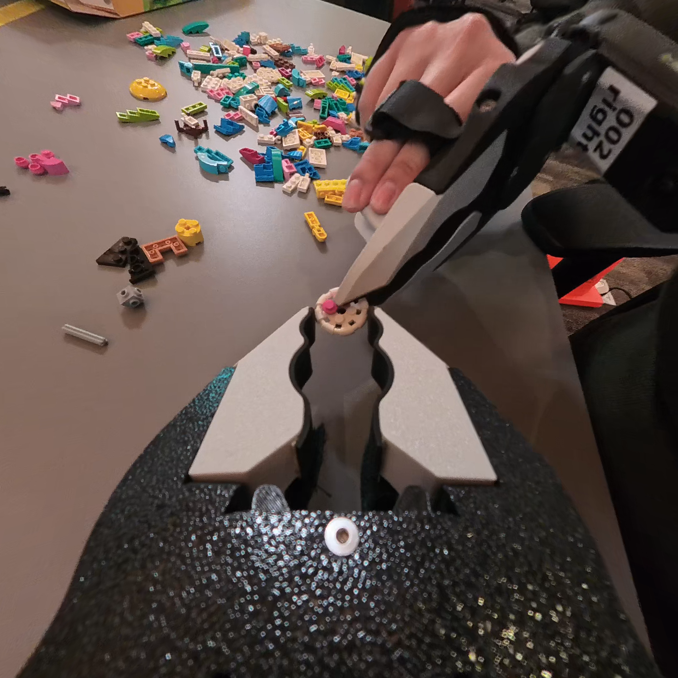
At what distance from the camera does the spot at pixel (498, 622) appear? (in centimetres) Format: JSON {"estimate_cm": 4.1}
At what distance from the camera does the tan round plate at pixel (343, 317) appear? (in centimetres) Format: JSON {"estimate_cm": 14.6}
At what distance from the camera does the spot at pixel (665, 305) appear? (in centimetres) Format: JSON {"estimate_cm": 16.7}
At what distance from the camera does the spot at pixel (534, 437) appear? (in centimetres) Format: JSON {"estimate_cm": 18.1}
